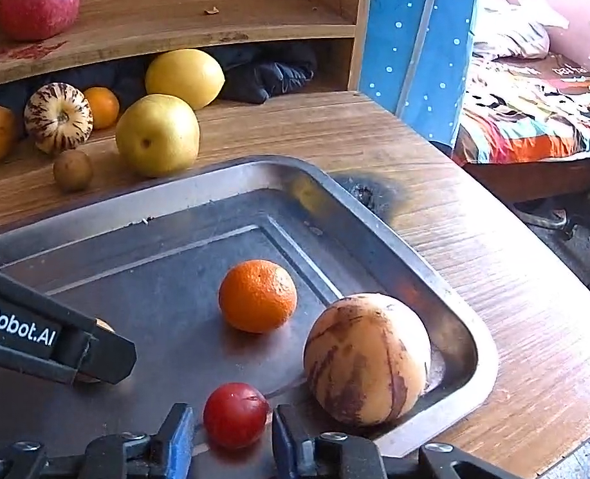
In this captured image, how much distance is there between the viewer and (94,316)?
0.699 ft

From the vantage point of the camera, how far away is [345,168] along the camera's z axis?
336 millimetres

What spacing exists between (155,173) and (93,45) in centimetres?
13.8

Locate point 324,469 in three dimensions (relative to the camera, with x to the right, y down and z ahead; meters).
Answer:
(0.007, 0.049, 0.096)

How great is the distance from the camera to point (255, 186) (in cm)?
30.2

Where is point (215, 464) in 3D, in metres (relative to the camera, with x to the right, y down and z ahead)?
(-0.029, 0.085, 0.166)

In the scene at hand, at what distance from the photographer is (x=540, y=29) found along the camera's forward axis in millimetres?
2092

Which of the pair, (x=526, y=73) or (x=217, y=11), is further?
(x=526, y=73)

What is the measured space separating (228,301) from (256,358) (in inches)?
1.10

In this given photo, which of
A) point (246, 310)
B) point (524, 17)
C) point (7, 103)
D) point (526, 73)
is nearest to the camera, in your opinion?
point (246, 310)

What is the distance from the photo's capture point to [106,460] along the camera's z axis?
77 mm

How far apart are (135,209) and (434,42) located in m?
0.418

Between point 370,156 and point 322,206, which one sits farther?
point 370,156

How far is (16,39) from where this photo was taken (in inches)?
13.07

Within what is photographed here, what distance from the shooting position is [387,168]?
1.122ft

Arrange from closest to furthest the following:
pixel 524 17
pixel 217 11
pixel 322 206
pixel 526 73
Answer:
pixel 322 206
pixel 217 11
pixel 526 73
pixel 524 17

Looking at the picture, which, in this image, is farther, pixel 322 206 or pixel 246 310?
pixel 322 206

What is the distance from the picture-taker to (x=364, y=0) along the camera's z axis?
0.396 meters

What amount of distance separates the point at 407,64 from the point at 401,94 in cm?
4.3

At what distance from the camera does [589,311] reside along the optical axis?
0.251m

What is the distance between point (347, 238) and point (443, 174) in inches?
4.79

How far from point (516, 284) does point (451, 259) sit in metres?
0.042

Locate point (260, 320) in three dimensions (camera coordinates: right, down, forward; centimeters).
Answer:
(-1.5, 3.5, 20.6)
